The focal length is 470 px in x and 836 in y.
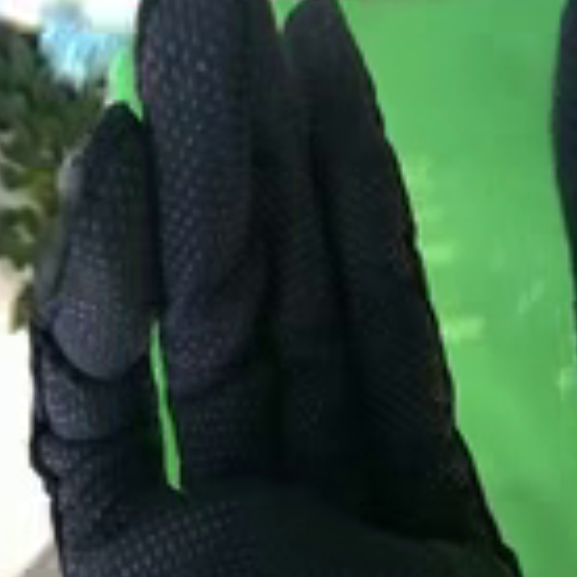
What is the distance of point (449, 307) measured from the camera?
3.687ft

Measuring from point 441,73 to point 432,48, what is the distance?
0.04 metres

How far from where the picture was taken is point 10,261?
2.66 metres

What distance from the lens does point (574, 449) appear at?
3.680ft

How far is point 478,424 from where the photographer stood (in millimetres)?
1155

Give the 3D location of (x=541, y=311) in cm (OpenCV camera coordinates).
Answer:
(59.1, 3.0, 109.2)

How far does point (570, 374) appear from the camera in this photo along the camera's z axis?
43.29 inches

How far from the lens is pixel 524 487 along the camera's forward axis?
1.16 m

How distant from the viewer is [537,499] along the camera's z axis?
3.790 feet

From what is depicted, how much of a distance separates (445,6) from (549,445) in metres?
0.64

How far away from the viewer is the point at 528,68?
1027 millimetres

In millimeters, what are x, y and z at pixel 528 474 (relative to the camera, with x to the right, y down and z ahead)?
(585, 253, 1151)

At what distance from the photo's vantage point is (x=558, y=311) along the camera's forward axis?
1084 mm

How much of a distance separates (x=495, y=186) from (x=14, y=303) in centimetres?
258.2

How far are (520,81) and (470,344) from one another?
0.36 metres

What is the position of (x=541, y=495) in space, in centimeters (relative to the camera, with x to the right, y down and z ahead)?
(61.5, 28.2, 115.2)

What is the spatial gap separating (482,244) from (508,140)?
5.72 inches

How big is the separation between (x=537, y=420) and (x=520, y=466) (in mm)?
76
